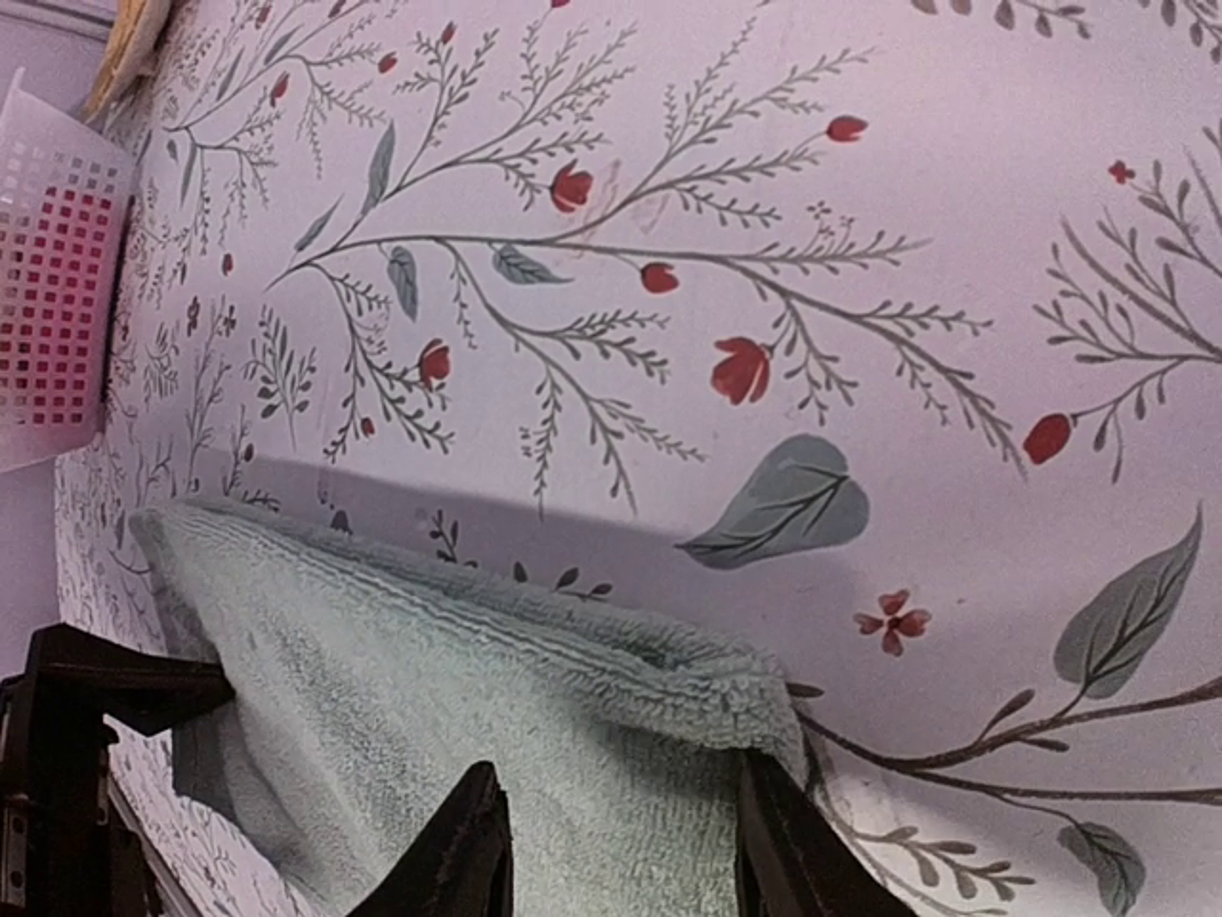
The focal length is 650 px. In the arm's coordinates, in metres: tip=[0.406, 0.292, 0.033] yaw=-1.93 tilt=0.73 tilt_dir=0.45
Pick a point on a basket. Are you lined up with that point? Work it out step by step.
Basket: at (69, 297)
Spot straight below the gripper: (660, 760)
Offset right in the picture ≈ -0.377 m
Offset up in the picture ≈ 0.163 m
Picture right, in the arm's axes = (cos(yaw), sin(yaw)) = (cos(-1.93), sin(-1.93)) = (-0.352, -0.936)
Picture up, in the arm's axes = (-sin(yaw), cos(yaw)) = (0.936, -0.352)
Move = offset right * picture right + offset up * picture up = -0.377 * (-0.352, -0.936) + 0.163 * (0.936, -0.352) = (0.285, 0.295) m
Goal = tip + move = (0.406, 0.292) + (0.285, 0.295) = (0.691, 0.587) m
Length of the move = sqrt(0.285^2 + 0.295^2) = 0.410 m
Lined up (within 0.02 m)? 0.410 >= 0.02, so no
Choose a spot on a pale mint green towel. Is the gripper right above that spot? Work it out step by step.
Pale mint green towel: at (388, 669)
Spot straight below the gripper: (660, 760)
Offset right in the picture ≈ -0.069 m
Offset up in the picture ≈ 0.005 m
Picture right, in the arm's axes = (cos(yaw), sin(yaw)) = (cos(-1.93), sin(-1.93)) = (-0.352, -0.936)
Picture up, in the arm's axes = (-sin(yaw), cos(yaw)) = (0.936, -0.352)
Move = offset right * picture right + offset up * picture up = -0.069 * (-0.352, -0.936) + 0.005 * (0.936, -0.352) = (0.029, 0.063) m
Goal = tip + move = (0.406, 0.292) + (0.029, 0.063) = (0.435, 0.355) m
Length of the move = sqrt(0.029^2 + 0.063^2) = 0.069 m
Lined up (within 0.02 m)? 0.069 >= 0.02, so no
